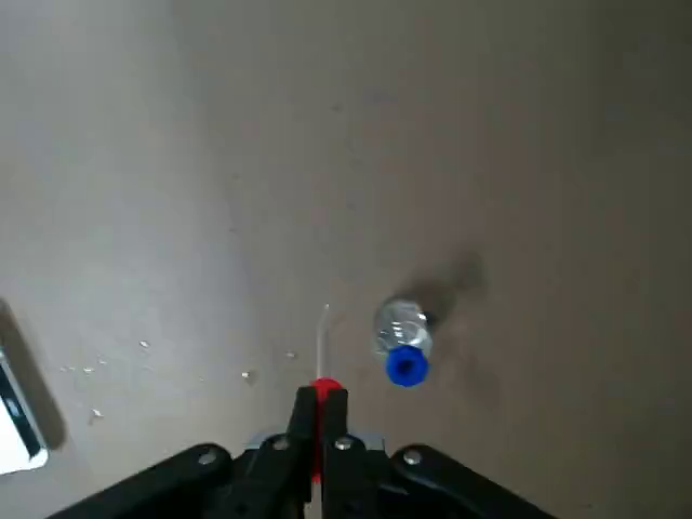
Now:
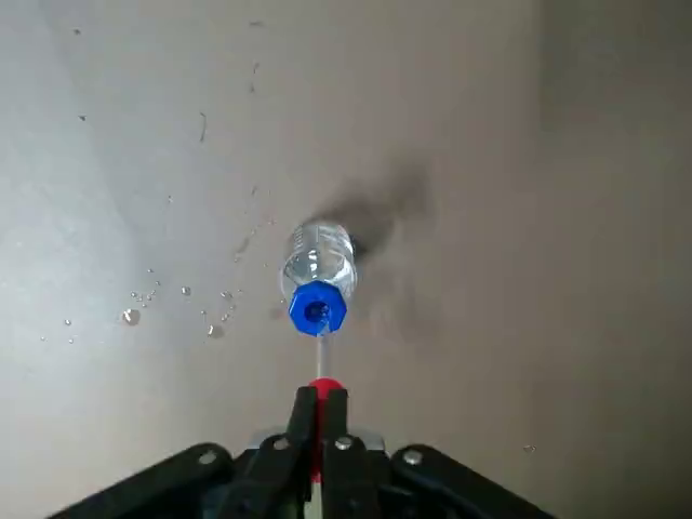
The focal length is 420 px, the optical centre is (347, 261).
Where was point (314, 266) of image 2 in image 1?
[399, 334]
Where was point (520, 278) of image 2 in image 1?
[565, 342]
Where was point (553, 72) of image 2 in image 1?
[574, 183]
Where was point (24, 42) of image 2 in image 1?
[201, 184]
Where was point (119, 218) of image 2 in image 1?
[248, 299]
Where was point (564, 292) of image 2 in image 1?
[606, 354]
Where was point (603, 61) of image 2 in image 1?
[613, 172]
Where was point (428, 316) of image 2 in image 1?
[488, 375]
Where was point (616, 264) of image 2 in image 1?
[650, 329]
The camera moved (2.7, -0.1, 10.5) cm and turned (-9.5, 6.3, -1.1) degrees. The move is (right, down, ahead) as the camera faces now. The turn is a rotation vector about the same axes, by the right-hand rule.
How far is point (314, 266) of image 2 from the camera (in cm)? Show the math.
In image 1: (399, 334)
Lens distortion: small
Without the rotation = (399, 334) rotated by (9.5, -6.3, 1.1) degrees = (351, 264)
Parallax in x = 351 - 314 = 37 px
Pixels from centre = 351 - 347 = 4 px
Depth = (focal length * move right - pixels from centre * move ahead) / parallax = (420 * 2.7 - 4 * 10.5) / 37 = (1134 - 42) / 37 = 1092 / 37 = 29.5 cm
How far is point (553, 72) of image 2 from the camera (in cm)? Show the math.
In image 1: (574, 183)
Lens distortion: small
Without the rotation = (574, 183) rotated by (9.5, -6.3, 1.1) degrees = (528, 118)
Parallax in y = 118 - 72 = 46 px
Pixels from centre = 118 - 261 = -143 px
Depth = (focal length * move down - pixels from centre * move ahead) / parallax = (420 * (-0.1) - (-143) * 10.5) / 46 = (-42 - (-1501.5)) / 46 = 1459.5 / 46 = 31.7 cm
